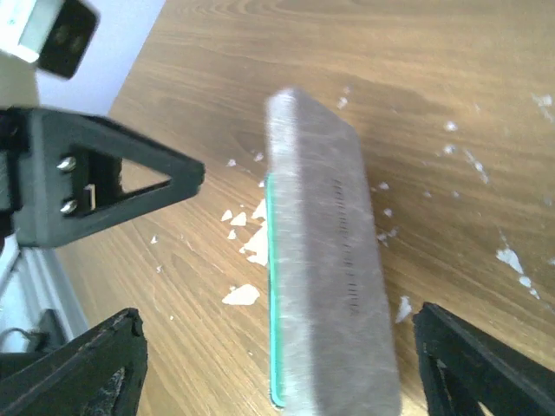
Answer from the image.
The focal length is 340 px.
(1) Distance of the spot at pixel (x=467, y=337) from the lens? Use a full sentence.
Solution: Relative to the camera, the spot at pixel (x=467, y=337) sits at a depth of 7.1 cm.
(2) I need to know if the spot at pixel (x=361, y=41) is closer than 20 cm to the camera. Reply YES or NO.
Solution: NO
(3) I'd like to know the distance between the spot at pixel (x=21, y=266) and the spot at pixel (x=22, y=71). Use a full sentence.
Solution: The real-world distance between the spot at pixel (x=21, y=266) and the spot at pixel (x=22, y=71) is approximately 53.9 cm.
(4) How far from the camera would you say the spot at pixel (x=219, y=219) is? Use a full sentence.
Solution: From where the picture was taken, the spot at pixel (x=219, y=219) is about 30.1 cm away.
(5) The spot at pixel (x=22, y=71) is it farther from camera than the spot at pixel (x=409, y=22)? Reply YES or NO.
Solution: NO
(6) How far is the spot at pixel (x=21, y=266) from me, looking through this camera? Use a full sentence.
Solution: The camera is separated from the spot at pixel (x=21, y=266) by 57.2 cm.
(7) Q: distance between the spot at pixel (x=532, y=140) and the spot at pixel (x=409, y=22)? Use a full sentence.
Solution: The 3D distance between the spot at pixel (x=532, y=140) and the spot at pixel (x=409, y=22) comes to 12.4 cm.
(8) What's the z-distance of the spot at pixel (x=532, y=140) from the camera? Use a full sentence.
Solution: The distance from the camera to the spot at pixel (x=532, y=140) comes out to 17.2 cm.
